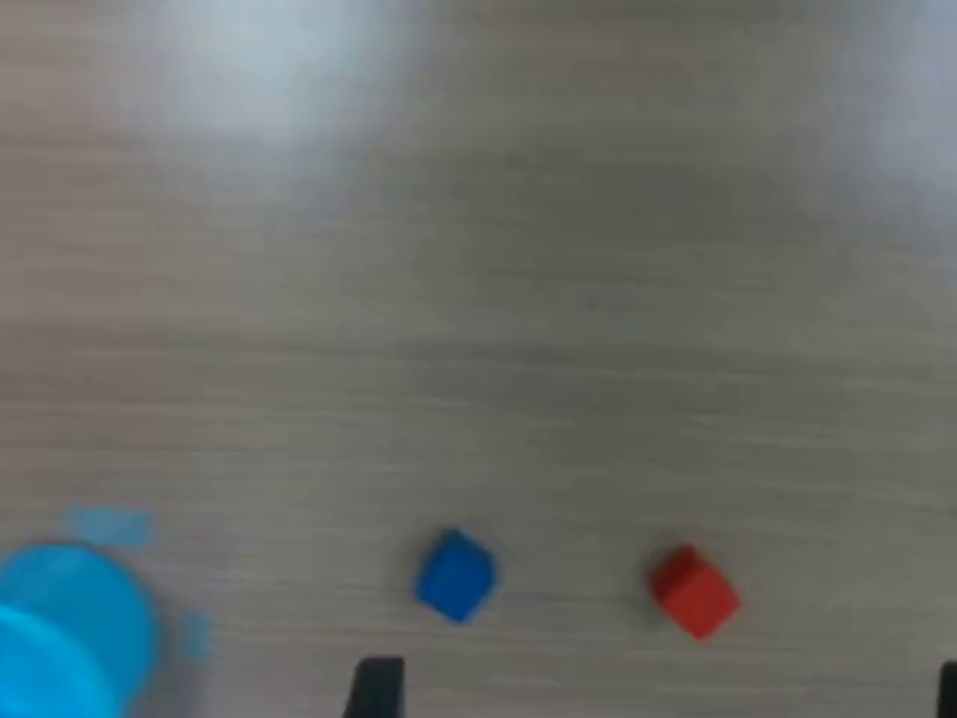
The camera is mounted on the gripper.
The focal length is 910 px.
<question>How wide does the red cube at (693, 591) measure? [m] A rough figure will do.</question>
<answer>roughly 0.04 meters</answer>
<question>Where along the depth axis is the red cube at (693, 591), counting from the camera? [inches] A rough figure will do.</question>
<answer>Around 15 inches.</answer>
